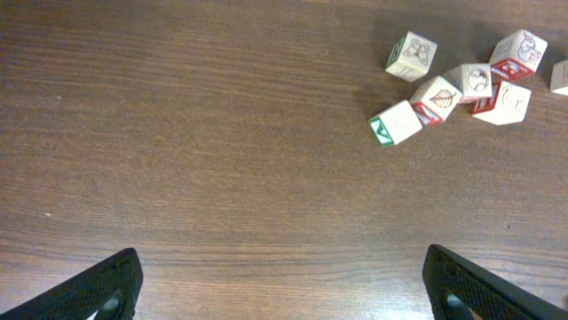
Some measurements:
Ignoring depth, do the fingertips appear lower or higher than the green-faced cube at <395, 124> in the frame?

lower

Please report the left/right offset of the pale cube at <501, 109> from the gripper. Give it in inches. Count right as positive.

7.9

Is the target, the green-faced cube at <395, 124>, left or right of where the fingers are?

right

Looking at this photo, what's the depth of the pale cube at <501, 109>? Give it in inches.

10.4

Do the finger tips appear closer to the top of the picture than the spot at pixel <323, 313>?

yes

